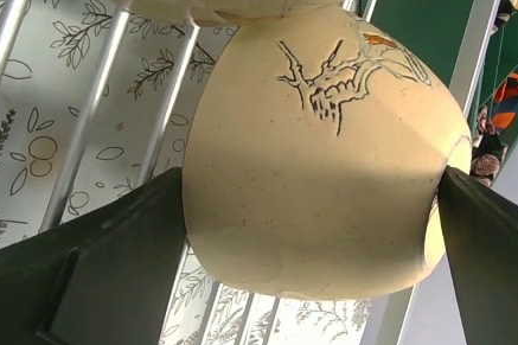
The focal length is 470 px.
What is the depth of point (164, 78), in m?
0.18
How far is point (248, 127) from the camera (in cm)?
12.2
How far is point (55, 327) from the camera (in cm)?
7.3
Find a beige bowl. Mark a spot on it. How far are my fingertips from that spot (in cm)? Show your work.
Where the fingertips would meet: at (313, 177), depth: about 14.9 cm
Beige bowl: at (324, 139), depth: about 12.0 cm
Forward = object depth - fingertip depth = 12.0 - 14.9 = -2.9 cm
Right of the fingertips: about 0.3 cm
Down from the fingertips: about -1.4 cm
Total distance = sqrt(forward^2 + right^2 + down^2) = sqrt((-2.9)^2 + 0.3^2 + (-1.4)^2) = 3.2 cm
